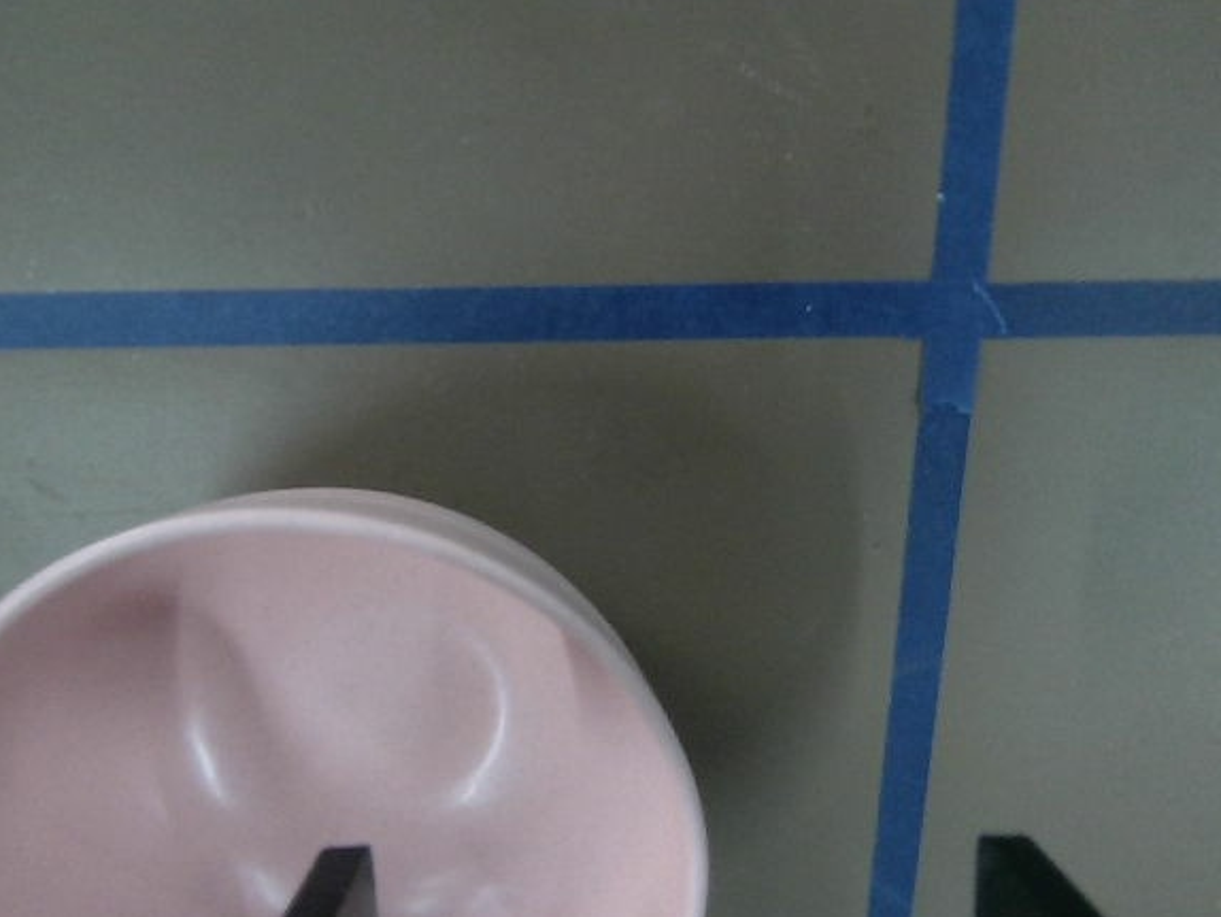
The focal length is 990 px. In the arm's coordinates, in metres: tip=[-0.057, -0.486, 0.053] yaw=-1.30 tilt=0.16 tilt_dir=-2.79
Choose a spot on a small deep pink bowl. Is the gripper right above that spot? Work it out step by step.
Small deep pink bowl: pixel (247, 684)
Going straight down, the gripper lands at: (652, 730)
Error right in the image ≈ -0.081 m
Error up in the image ≈ 0.013 m
Image right, in the arm's axes = (cos(yaw), sin(yaw)) = (cos(-1.30), sin(-1.30)) = (0.267, -0.964)
Image up, in the arm's axes = (-sin(yaw), cos(yaw)) = (0.964, 0.267)
Move = error right × image right + error up × image up = -0.081 × (0.267, -0.964) + 0.013 × (0.964, 0.267) = (-0.009, 0.082) m
Goal = tip + move = (-0.057, -0.486) + (-0.009, 0.082) = (-0.066, -0.404) m
Length of the move = √((-0.009)² + 0.082²) = 0.082 m
Lined up (within 0.02 m)? 0.082 ≥ 0.02, so no
